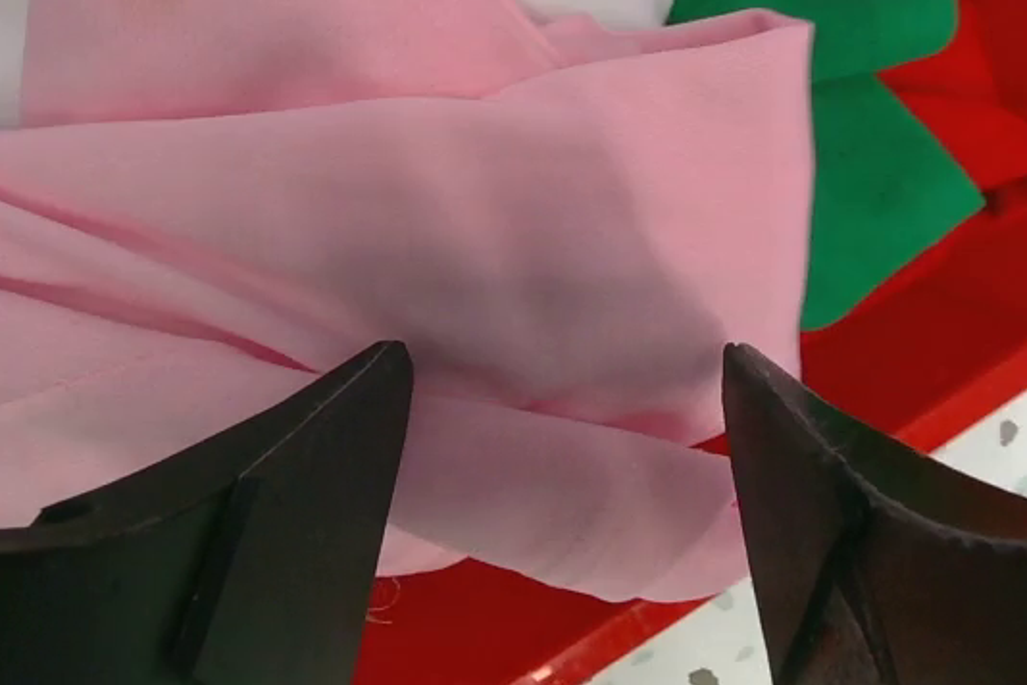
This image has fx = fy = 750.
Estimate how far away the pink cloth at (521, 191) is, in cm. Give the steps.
Actual span ≈ 14.5 cm
Opposite edges: (24, 129), (807, 227)
Apparent span = √((807 − 24)² + (227 − 129)²) = 789 px
Distance from the camera = focal length × actual span ÷ apparent span = 750 × 14.5 ÷ 789 = 13.8 cm
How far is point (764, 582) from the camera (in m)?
0.11
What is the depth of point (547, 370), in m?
0.15
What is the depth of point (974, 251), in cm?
24.7
